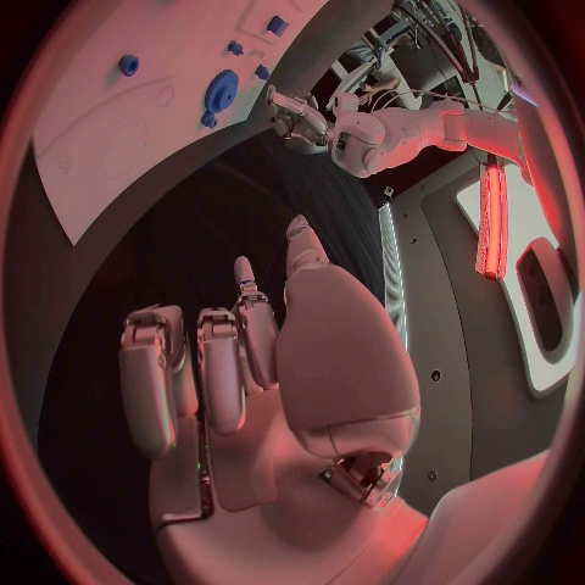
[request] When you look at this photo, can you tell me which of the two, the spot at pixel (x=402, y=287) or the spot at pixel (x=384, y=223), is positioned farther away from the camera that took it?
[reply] The spot at pixel (x=384, y=223).
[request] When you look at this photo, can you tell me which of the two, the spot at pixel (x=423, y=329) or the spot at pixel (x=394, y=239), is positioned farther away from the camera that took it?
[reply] The spot at pixel (x=394, y=239).
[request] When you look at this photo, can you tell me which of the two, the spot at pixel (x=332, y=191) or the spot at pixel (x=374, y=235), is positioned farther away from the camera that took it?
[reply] The spot at pixel (x=374, y=235).
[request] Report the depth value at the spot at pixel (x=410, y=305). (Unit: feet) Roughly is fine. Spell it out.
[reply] Four feet.
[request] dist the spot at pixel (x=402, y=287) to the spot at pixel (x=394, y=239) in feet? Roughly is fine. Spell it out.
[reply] Two feet.
